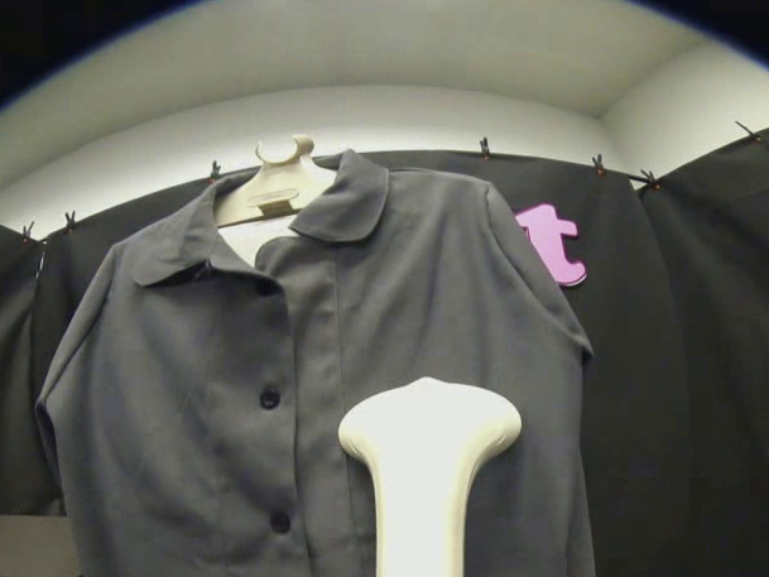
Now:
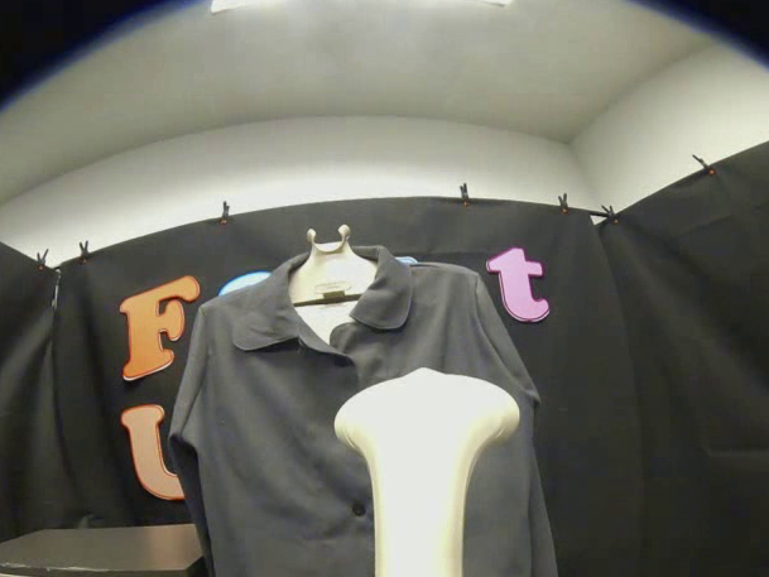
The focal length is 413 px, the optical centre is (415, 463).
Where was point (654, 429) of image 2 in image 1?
[705, 421]
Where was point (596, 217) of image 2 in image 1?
[636, 182]
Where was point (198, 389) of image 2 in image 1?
[81, 342]
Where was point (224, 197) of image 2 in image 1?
[215, 158]
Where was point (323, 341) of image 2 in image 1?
[244, 262]
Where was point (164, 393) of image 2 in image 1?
hidden
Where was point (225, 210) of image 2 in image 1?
[215, 169]
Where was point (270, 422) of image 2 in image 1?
[163, 382]
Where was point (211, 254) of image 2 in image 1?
hidden
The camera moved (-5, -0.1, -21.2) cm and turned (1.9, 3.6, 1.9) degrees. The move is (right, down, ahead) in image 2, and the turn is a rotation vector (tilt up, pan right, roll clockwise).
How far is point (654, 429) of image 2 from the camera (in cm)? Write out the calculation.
In image 1: (705, 421)
Lens distortion: too large to triangulate
Estimated depth: about 120.2 cm
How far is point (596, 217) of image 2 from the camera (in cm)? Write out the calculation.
In image 1: (636, 182)
Lens distortion: too large to triangulate
Estimated depth: about 126.7 cm
